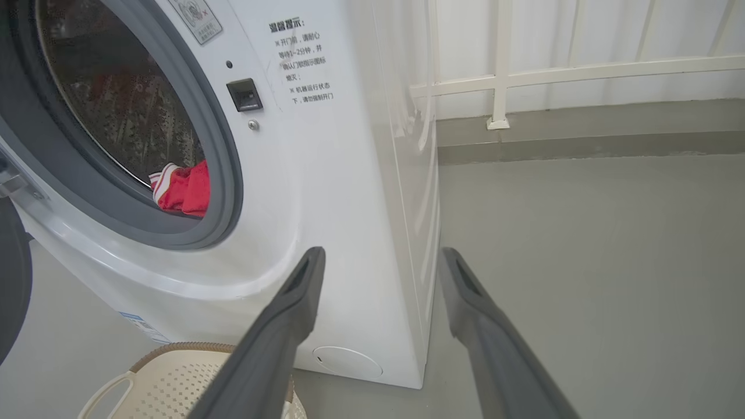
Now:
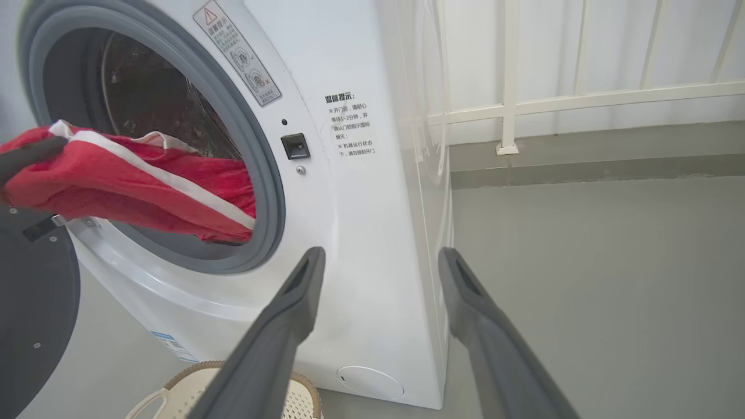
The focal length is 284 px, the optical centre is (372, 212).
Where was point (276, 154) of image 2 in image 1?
[223, 105]
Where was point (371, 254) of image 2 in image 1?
[337, 224]
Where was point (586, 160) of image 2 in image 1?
[577, 136]
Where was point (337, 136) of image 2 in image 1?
[288, 77]
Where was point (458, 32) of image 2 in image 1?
out of view
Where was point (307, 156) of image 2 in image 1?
[259, 107]
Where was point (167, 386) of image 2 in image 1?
[134, 369]
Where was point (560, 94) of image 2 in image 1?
[554, 66]
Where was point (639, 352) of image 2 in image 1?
[624, 330]
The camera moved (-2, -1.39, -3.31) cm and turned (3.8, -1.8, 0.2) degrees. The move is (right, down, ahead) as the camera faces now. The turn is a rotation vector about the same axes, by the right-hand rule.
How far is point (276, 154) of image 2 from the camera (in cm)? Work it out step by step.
Same point in image 1: (223, 105)
Lens distortion: small
With the camera's turn undone = (223, 105) rotated by (-3.8, 1.8, -0.2) degrees = (237, 128)
Parallax in x = 237 − 276 = -39 px
Pixels from centre = 237 − 372 = -135 px
Depth = (focal length × move right − pixels from centre × move ahead) ÷ parallax = (284 × (-2) − (-135) × (-3.31)) ÷ (-39) = (-568 − 446.85) ÷ (-39) = -1014.85 ÷ (-39) = 26.0 cm
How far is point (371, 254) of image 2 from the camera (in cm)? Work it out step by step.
Same point in image 1: (337, 224)
Lens distortion: small
With the camera's turn undone = (337, 224) rotated by (-3.8, 1.8, -0.2) degrees = (346, 243)
Parallax in x = 346 − 371 = -25 px
Pixels from centre = 346 − 372 = -26 px
Depth = (focal length × move right − pixels from centre × move ahead) ÷ parallax = (284 × (-2) − (-26) × (-3.31)) ÷ (-25) = (-568 − 86.06) ÷ (-25) = -654.06 ÷ (-25) = 26.2 cm
